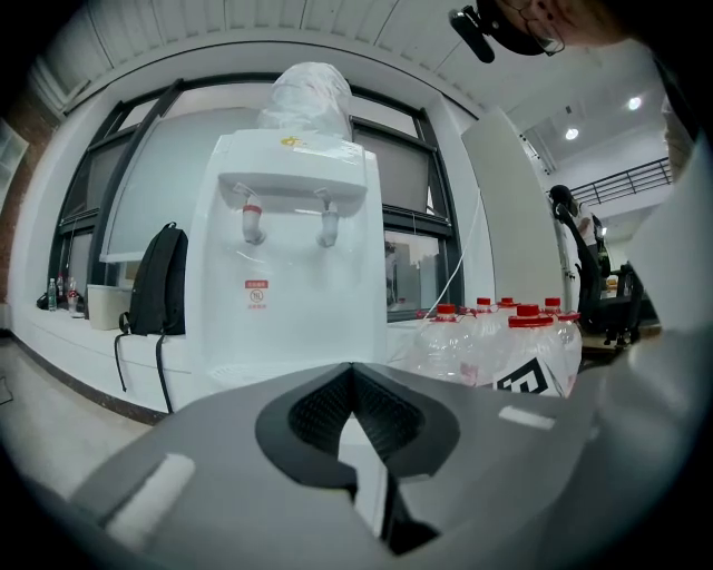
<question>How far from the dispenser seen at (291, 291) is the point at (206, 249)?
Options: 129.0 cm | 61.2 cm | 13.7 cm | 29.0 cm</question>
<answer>13.7 cm</answer>
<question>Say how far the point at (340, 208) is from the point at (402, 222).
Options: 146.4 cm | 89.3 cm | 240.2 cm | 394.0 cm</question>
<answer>89.3 cm</answer>
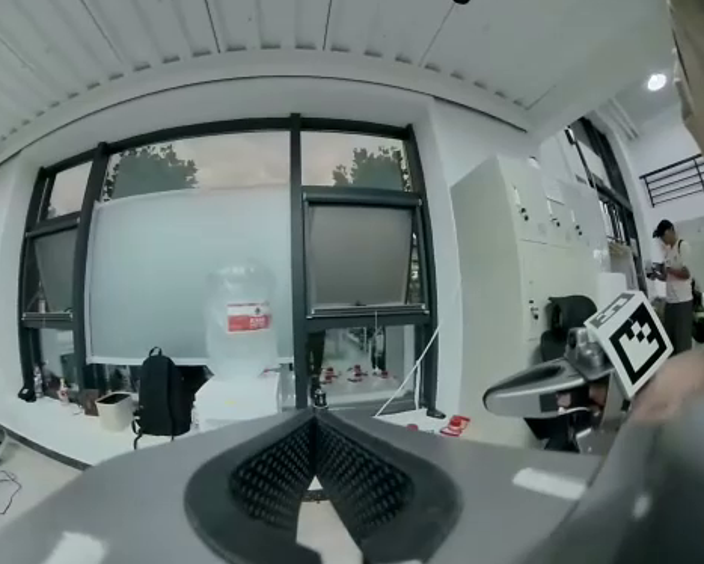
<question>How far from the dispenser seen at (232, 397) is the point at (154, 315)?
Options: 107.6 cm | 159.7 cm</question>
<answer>107.6 cm</answer>
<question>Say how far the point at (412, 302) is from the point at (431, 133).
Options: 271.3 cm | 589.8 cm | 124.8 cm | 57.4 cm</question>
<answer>124.8 cm</answer>
